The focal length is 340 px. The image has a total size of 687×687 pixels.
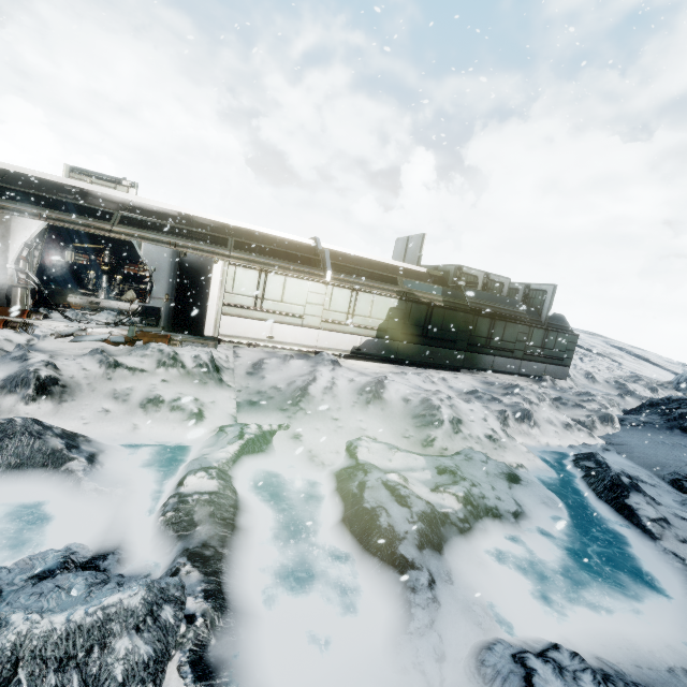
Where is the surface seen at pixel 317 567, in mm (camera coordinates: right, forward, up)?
(-361, 4711, -3069)

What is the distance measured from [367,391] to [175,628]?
7335mm

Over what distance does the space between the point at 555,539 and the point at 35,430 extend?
9.00 metres

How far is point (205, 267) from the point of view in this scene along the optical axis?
11.7m

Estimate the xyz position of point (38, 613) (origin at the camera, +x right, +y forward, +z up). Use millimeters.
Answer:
(-2445, 2750, -2161)

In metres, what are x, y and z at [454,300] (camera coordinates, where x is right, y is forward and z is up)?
(5.19, 16.03, 2.03)

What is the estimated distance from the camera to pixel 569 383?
18.4m

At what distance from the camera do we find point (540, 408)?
12.8 metres

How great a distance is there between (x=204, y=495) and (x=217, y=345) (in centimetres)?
723

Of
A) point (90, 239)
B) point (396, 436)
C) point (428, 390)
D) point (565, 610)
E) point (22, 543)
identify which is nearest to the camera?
point (22, 543)

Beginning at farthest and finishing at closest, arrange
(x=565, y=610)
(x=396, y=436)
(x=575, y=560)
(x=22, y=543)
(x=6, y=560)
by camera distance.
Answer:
(x=396, y=436) > (x=575, y=560) > (x=565, y=610) > (x=22, y=543) > (x=6, y=560)

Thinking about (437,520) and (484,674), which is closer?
(484,674)

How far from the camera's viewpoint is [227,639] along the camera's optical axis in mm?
3314

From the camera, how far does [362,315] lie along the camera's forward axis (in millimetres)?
13867

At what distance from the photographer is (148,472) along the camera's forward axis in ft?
19.4

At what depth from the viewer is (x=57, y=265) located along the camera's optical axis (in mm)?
17938

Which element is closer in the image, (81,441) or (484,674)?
(484,674)

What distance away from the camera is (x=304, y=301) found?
12.9 meters

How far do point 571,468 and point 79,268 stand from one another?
879 inches

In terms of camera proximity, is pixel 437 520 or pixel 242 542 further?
pixel 437 520

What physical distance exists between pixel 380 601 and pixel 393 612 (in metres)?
0.20

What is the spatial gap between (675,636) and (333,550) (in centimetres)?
461

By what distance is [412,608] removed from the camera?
403 centimetres
